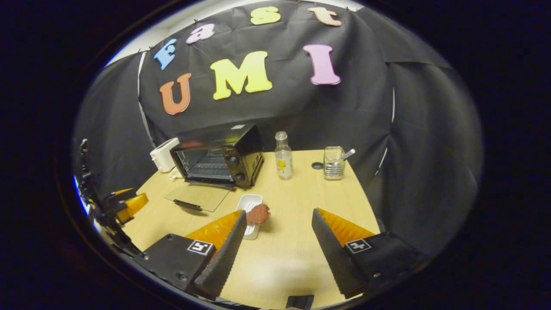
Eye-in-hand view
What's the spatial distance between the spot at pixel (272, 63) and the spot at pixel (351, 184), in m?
Around 0.756 m, point to point.
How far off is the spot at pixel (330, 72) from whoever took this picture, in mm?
About 547 mm from the camera.
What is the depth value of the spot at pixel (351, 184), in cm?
Around 41.6 cm.
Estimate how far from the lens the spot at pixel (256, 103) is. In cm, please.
About 69.6 cm.
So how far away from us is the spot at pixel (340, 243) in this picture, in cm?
About 7.4 cm.
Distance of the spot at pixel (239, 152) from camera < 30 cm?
No.
